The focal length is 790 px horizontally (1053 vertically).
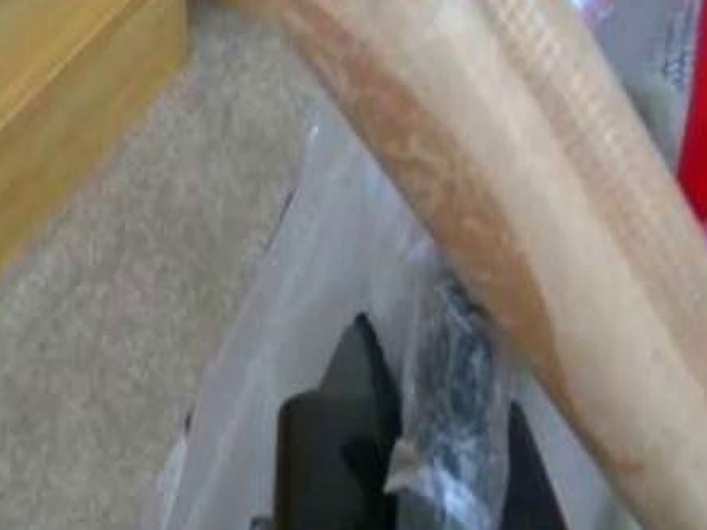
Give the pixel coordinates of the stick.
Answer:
(511,172)

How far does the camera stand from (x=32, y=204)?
616 millimetres

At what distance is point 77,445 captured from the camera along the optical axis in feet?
1.778

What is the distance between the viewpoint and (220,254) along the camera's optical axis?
64.8cm

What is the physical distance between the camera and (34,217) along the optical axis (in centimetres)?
62.2

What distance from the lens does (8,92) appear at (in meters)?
0.582

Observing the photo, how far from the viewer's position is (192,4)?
80.2 cm

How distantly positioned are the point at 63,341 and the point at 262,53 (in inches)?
11.98

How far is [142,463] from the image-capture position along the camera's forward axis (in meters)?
0.541

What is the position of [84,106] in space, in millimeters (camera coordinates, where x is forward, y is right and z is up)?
(645, -221, 96)

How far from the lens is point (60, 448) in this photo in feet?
1.771

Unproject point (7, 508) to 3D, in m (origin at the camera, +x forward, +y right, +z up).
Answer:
(0.511, -0.237, -0.124)
